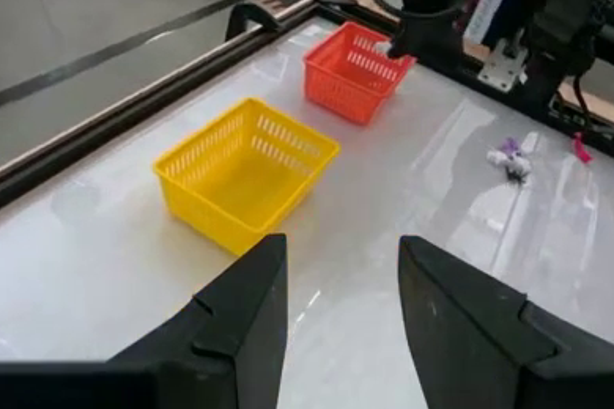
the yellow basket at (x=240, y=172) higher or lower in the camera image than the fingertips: Higher
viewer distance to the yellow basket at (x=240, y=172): 52 centimetres
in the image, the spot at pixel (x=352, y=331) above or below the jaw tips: Below
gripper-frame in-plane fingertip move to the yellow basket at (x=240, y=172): Left 7 centimetres, down 13 centimetres
